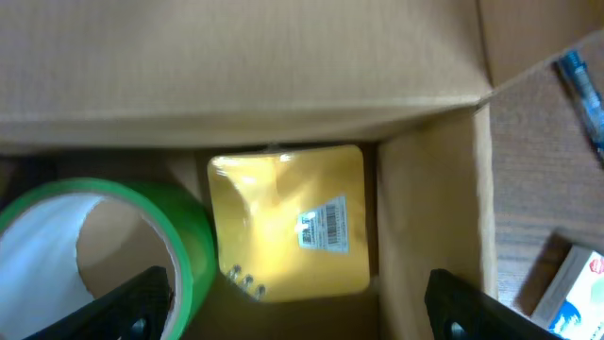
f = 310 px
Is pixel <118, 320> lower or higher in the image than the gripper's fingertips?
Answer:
lower
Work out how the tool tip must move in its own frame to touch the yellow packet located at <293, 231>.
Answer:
left by 0.3 cm, then down by 2.3 cm, then forward by 5.7 cm
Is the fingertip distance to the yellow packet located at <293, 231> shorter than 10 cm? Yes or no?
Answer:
yes
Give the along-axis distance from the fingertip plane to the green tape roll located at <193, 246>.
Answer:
3.8 cm
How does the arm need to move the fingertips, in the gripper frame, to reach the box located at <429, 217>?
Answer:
right by 4.8 cm, then up by 0.8 cm, then forward by 2.3 cm
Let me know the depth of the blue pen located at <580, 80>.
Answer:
17.4 cm
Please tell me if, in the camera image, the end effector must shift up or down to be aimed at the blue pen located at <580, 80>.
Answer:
up
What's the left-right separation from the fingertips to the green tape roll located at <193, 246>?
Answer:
left by 4.8 cm
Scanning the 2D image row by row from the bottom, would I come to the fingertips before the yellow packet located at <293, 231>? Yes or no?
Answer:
yes
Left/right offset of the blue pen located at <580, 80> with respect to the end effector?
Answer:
right by 16.1 cm
